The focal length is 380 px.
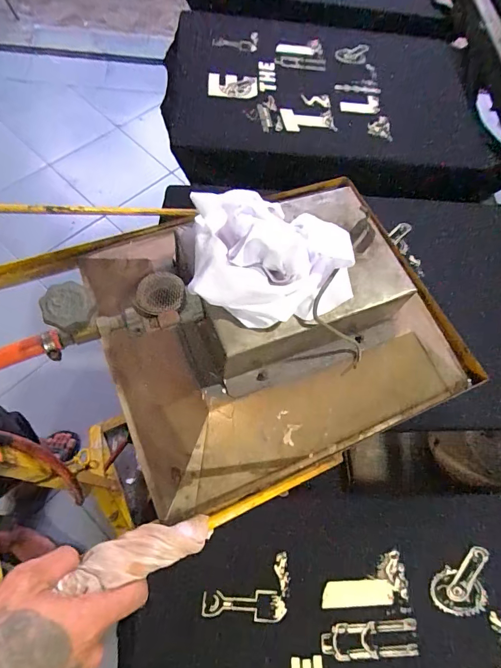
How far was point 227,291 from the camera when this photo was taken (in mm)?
331

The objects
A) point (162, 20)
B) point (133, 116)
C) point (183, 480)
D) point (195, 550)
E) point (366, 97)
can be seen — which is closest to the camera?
point (195, 550)

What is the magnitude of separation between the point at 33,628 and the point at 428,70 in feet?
3.572

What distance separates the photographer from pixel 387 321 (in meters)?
0.447

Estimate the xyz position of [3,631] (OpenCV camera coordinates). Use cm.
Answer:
(-14.8, 17.8, 22.5)

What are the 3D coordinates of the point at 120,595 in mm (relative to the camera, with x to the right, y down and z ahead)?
(-93, 188, 271)

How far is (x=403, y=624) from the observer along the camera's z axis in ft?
1.372

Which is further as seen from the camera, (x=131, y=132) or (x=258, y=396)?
(x=131, y=132)

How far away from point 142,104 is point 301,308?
173.8cm

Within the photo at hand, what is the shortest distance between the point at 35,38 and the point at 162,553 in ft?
7.708

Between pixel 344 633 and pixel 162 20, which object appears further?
pixel 162 20

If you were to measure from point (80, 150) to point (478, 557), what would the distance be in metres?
1.970

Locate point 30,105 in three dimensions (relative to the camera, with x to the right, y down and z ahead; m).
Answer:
(-0.931, -0.966, 1.641)

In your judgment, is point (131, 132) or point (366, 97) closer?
point (366, 97)

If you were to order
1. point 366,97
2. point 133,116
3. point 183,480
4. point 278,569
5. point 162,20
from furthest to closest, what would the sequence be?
1. point 162,20
2. point 133,116
3. point 366,97
4. point 278,569
5. point 183,480

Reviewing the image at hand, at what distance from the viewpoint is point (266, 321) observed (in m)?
0.340

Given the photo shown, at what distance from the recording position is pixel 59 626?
0.775ft

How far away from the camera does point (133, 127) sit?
172.6 cm

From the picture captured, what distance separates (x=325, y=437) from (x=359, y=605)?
18.7 centimetres

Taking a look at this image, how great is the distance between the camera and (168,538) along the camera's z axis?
311 mm

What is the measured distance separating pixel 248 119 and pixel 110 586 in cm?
75.6

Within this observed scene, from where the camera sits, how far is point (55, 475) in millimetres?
665

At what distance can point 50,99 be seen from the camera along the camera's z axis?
5.439ft
